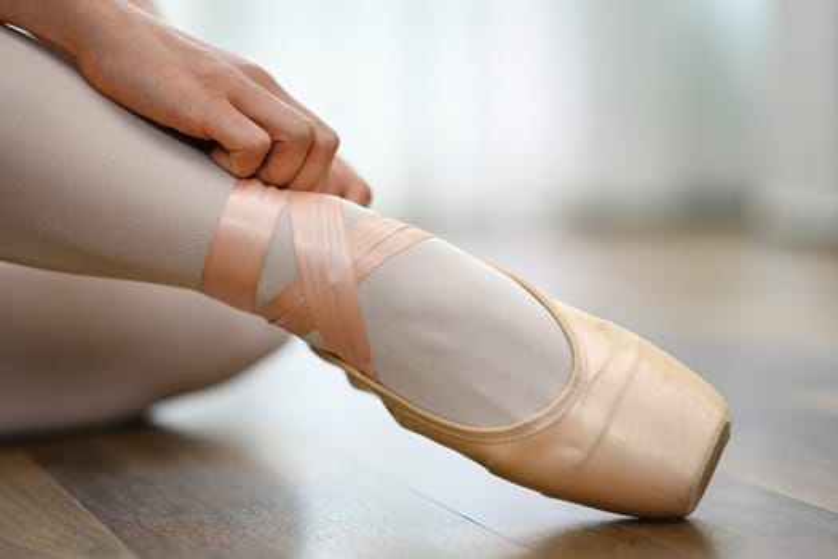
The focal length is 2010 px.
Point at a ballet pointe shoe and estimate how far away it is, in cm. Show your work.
Position in the image: (553, 449)
Opposite edges: (217, 233), (711, 473)
Size in pixels = √((711 - 217)² + (473 - 233)²) = 549 px
Actual size ≈ 25.0 cm
Distance from the camera = focal length × actual size / size in pixels = 2010 × 25.0 / 549 = 91.5 cm
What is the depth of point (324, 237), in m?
0.924
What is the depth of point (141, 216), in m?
0.926
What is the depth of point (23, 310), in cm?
110.4
